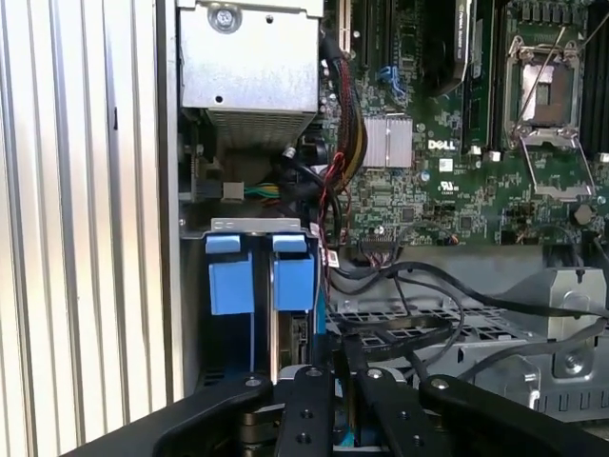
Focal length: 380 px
> Is the surface at 415,287 set back farther from the camera than the surface at 242,47?
Yes
> What's the camera's distance to the surface at 54,322?
About 31.3 centimetres
> If you measured from the camera, would the surface at 476,393 or the surface at 151,240 be closer?
The surface at 476,393
> How much distance separates the camera from the surface at 463,90?
About 33.6 centimetres
> What distance separates the surface at 476,393 from the surface at 415,287?
About 27.6 centimetres
> How far back from the lens is the surface at 128,324?
About 32.5 centimetres
